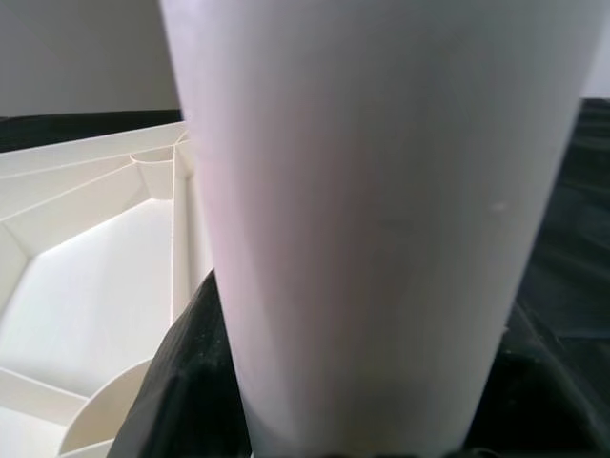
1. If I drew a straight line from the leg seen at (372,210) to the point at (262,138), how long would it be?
~1.6 centimetres
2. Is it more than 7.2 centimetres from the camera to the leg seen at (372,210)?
no
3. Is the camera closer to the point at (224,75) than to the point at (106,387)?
yes
